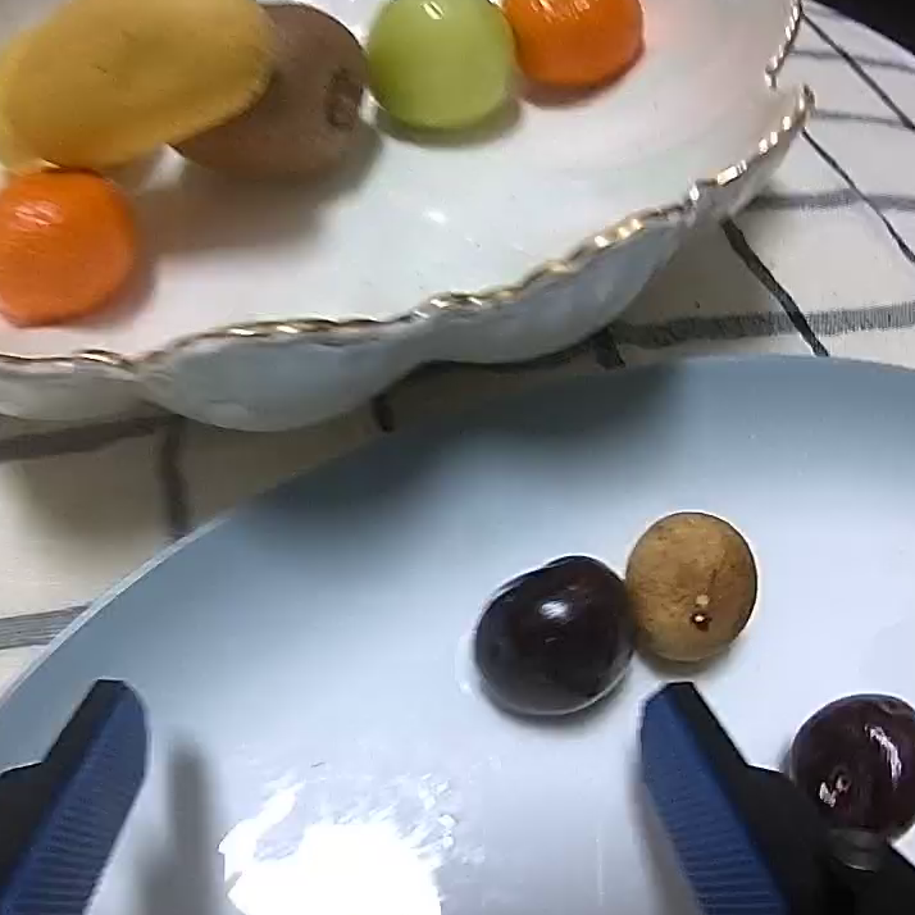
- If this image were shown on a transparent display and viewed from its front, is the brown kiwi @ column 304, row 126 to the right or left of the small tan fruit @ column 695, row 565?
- left
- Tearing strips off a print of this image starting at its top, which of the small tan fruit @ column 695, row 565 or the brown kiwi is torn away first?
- the brown kiwi
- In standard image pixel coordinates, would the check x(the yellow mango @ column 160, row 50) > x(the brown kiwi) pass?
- no
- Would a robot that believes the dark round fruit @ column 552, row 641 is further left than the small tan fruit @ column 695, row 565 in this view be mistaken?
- no
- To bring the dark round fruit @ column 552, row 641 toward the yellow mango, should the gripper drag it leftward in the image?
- yes
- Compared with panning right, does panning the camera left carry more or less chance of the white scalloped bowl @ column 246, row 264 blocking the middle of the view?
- more
